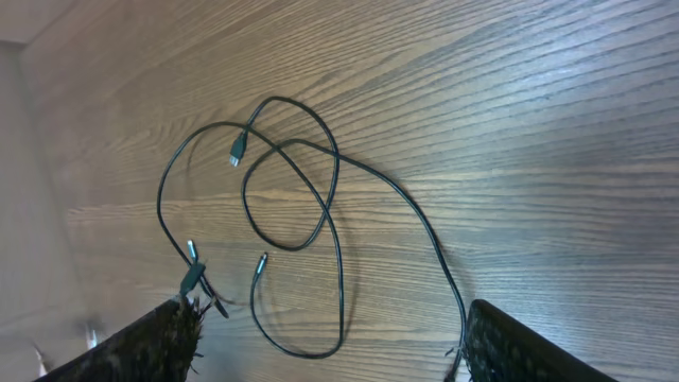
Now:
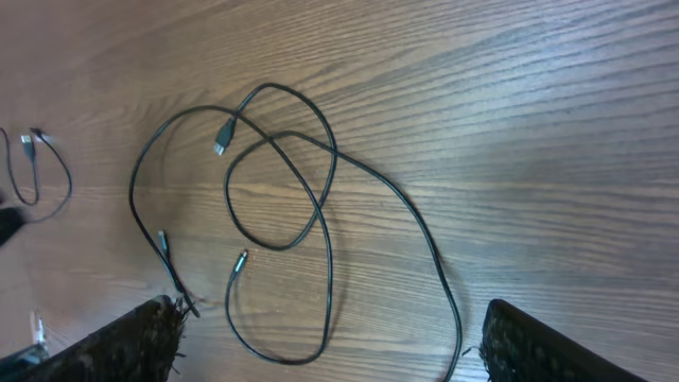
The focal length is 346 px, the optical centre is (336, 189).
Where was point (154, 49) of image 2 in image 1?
[171, 75]
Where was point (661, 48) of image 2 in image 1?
[629, 29]
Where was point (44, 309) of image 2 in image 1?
[96, 319]
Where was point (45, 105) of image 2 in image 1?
[83, 134]
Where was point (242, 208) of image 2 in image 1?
[259, 214]
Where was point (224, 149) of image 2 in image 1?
[239, 160]
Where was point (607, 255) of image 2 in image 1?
[599, 233]
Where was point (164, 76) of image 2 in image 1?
[182, 99]
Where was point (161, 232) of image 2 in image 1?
[190, 242]
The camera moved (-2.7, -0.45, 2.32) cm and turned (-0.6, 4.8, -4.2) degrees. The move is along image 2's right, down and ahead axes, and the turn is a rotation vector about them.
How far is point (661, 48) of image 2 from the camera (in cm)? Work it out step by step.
In image 1: (629, 29)
Lens distortion: small
Without the rotation = (629, 29) rotated by (0.6, -4.8, 4.2) degrees = (594, 55)
Shift in x = 594 - 661 = -67 px
Pixels from centre = 594 - 336 = 258 px
Depth = (focal length * move right - pixels from centre * move ahead) / shift = (346 * (-2.7) - 258 * 2.32) / (-67) = (-934.2 - 598.56) / (-67) = -1532.76 / (-67) = 22.9 cm
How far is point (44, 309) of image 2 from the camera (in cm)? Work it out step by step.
In image 1: (96, 319)
Lens distortion: small
Without the rotation = (96, 319) rotated by (0.6, -4.8, 4.2) degrees = (42, 303)
Shift in y = 303 - 309 = -6 px, too small to triangulate
Depth by eye ~ 78.2 cm
